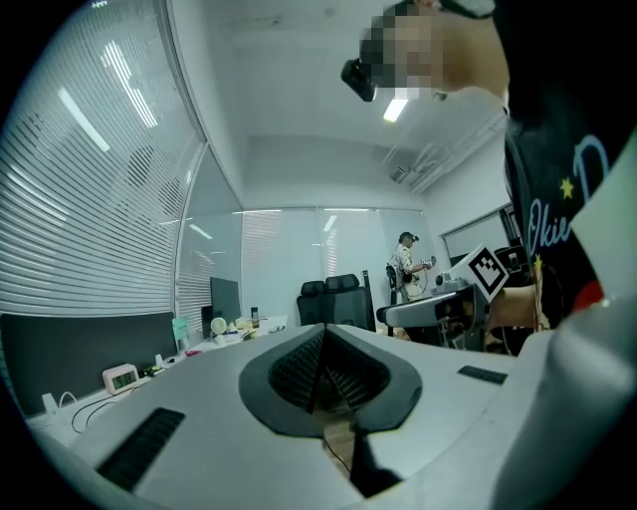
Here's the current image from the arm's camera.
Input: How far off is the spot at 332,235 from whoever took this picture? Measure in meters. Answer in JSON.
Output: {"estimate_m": 2.41}
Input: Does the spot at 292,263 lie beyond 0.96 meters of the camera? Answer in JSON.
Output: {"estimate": true}
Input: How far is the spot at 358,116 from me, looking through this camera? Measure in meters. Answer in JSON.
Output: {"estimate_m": 1.83}
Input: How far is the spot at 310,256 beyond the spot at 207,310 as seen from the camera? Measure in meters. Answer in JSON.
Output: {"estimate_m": 1.35}
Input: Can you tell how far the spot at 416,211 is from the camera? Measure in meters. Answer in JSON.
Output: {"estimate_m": 2.77}
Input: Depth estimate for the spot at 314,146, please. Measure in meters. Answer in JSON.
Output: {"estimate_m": 2.51}
